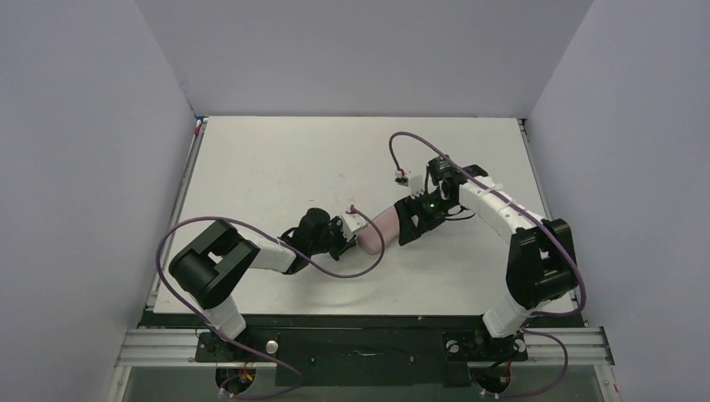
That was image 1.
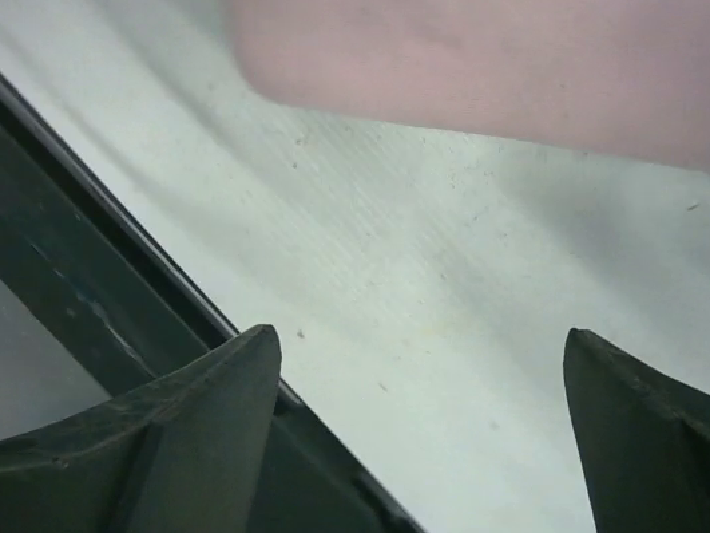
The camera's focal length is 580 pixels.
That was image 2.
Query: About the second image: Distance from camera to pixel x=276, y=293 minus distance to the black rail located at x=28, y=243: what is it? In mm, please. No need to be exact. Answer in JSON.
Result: {"answer_mm": -105}
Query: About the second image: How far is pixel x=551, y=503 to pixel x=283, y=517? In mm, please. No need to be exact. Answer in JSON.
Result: {"answer_mm": 191}
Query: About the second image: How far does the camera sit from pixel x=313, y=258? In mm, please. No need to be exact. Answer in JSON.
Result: {"answer_mm": 271}
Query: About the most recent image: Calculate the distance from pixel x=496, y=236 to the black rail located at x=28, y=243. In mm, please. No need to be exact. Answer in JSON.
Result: {"answer_mm": 320}
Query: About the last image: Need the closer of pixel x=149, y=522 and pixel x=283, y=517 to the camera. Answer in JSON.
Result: {"answer": "pixel x=149, y=522"}
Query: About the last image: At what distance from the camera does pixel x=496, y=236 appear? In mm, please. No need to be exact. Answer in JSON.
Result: {"answer_mm": 214}
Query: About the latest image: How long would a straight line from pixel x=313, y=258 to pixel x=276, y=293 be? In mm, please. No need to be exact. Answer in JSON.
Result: {"answer_mm": 35}
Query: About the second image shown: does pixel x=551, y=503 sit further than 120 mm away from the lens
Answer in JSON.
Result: {"answer": true}
